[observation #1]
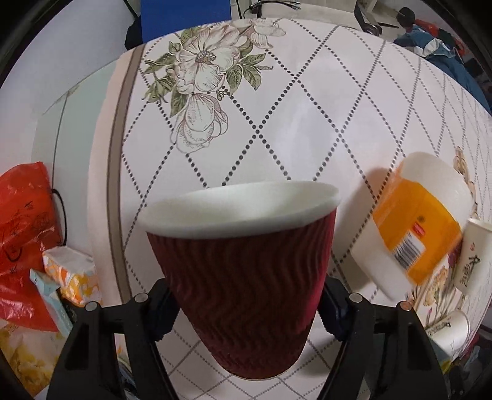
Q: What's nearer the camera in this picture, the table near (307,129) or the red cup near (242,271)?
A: the red cup
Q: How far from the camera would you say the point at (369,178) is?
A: 0.147 m
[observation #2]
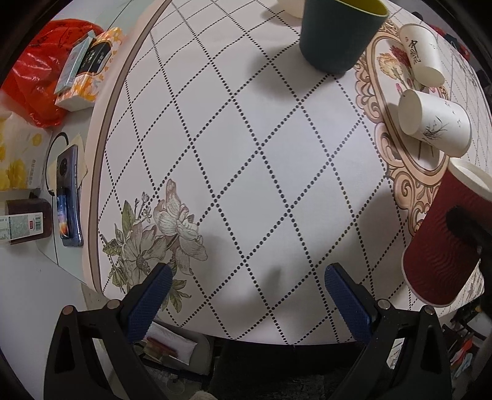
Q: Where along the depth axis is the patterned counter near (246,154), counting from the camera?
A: 0.169 m
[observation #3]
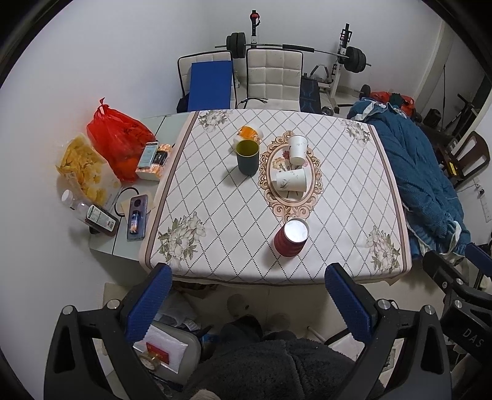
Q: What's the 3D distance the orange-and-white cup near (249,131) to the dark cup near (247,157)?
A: 0.147 m
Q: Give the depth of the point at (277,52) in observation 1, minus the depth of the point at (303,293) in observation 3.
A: -0.933 m
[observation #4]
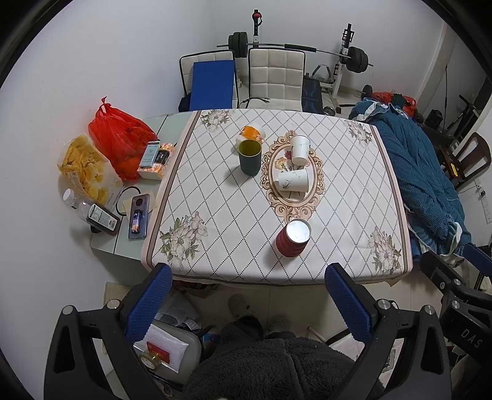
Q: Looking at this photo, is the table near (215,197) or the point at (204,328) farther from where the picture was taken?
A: the point at (204,328)
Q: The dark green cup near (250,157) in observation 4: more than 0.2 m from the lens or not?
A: yes
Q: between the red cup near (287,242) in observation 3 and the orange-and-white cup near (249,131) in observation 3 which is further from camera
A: the orange-and-white cup
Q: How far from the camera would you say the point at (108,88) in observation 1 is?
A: 0.156 m
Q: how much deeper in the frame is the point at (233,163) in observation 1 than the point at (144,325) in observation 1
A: 0.096 m
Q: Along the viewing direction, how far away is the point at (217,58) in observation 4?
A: 1.005 m
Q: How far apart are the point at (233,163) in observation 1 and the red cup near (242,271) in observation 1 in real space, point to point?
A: 0.115 m
